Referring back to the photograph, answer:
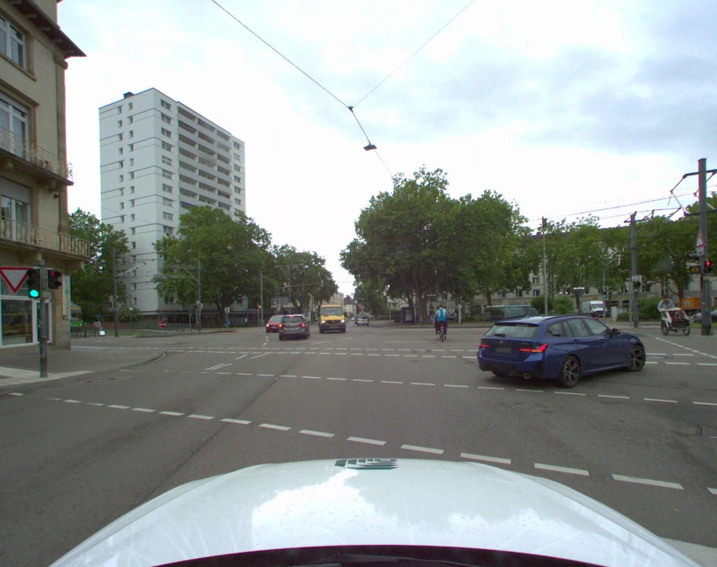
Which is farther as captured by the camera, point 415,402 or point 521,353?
point 521,353

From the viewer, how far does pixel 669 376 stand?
822 centimetres

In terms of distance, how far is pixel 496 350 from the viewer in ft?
25.5

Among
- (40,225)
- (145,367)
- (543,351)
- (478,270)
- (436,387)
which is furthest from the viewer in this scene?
(478,270)

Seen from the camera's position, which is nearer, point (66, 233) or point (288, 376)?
point (288, 376)

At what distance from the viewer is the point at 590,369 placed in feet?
25.9

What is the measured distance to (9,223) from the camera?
1702cm

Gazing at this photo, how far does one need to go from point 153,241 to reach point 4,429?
3034 inches

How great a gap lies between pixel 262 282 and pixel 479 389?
208ft

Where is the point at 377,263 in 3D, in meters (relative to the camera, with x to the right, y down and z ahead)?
(2.28, -2.27, 45.43)

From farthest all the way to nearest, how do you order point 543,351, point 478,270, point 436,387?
point 478,270
point 436,387
point 543,351

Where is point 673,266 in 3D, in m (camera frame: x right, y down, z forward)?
(49.23, -2.55, 59.45)

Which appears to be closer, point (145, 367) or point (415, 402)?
point (415, 402)

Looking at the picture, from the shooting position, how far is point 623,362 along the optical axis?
865 centimetres

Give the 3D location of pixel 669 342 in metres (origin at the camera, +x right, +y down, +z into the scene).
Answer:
(11.78, 2.23, 14.14)

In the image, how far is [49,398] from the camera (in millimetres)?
7695

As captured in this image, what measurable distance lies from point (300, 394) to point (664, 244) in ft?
239

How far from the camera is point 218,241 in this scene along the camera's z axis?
61.8 m

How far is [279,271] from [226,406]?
6674cm

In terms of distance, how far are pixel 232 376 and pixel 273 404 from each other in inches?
156

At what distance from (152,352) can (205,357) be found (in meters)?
4.16

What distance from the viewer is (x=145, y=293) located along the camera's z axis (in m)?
74.1

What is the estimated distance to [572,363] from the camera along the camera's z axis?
756cm
